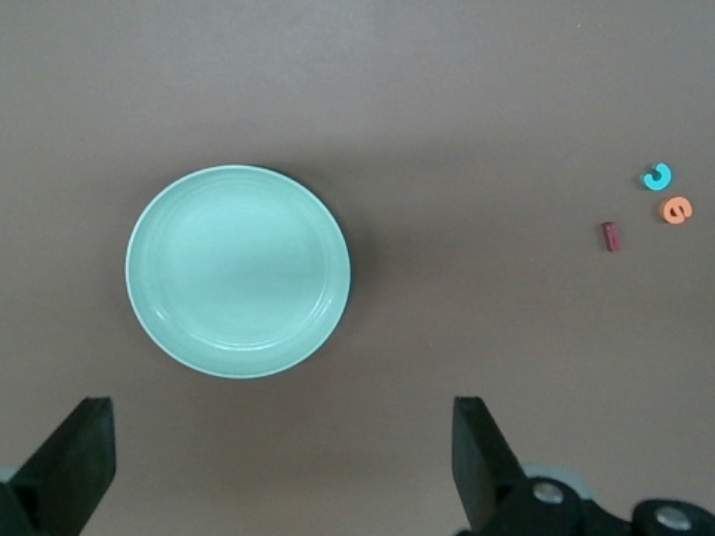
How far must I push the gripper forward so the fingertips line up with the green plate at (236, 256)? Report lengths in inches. 14.0 in.
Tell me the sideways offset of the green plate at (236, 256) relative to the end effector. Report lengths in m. Left 0.068 m.
